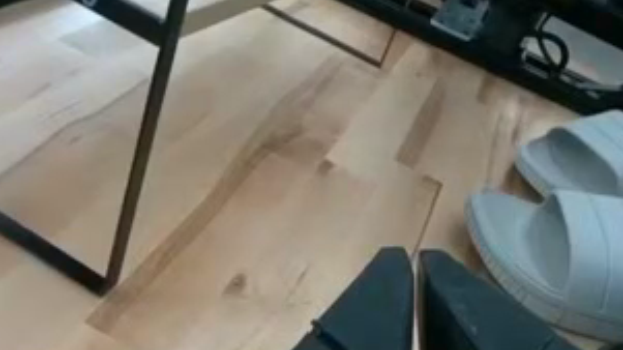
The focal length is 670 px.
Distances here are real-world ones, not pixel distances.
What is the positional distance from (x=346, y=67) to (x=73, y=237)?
0.29 metres

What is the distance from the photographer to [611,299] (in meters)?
0.40

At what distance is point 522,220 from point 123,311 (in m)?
0.27

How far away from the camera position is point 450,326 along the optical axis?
80 millimetres

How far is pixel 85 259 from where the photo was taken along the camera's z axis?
330 mm

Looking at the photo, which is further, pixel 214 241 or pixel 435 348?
pixel 214 241

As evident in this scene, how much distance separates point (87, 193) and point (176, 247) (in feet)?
0.19

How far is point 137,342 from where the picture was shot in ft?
0.99

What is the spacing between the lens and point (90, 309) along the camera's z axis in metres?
0.31

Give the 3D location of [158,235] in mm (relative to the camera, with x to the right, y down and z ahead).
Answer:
(-79, 31, 356)

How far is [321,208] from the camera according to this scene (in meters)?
0.40

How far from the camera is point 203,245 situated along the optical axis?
0.36m

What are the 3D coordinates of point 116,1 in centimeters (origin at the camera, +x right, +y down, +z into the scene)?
(-7.1, -6.4, 25.1)

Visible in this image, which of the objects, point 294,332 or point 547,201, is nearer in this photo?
point 294,332

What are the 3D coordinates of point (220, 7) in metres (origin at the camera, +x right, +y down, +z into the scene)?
(-0.040, -0.074, 0.297)

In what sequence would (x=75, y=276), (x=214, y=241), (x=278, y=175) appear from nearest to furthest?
(x=75, y=276), (x=214, y=241), (x=278, y=175)

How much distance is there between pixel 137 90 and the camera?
45.2cm

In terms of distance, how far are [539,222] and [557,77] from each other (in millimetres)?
331

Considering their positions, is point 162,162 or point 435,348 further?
point 162,162

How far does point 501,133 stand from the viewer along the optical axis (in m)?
0.54

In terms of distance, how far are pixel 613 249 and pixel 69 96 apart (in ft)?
1.21

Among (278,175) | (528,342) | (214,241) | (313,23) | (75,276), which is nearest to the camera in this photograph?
(528,342)

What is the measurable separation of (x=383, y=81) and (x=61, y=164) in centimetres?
27.2
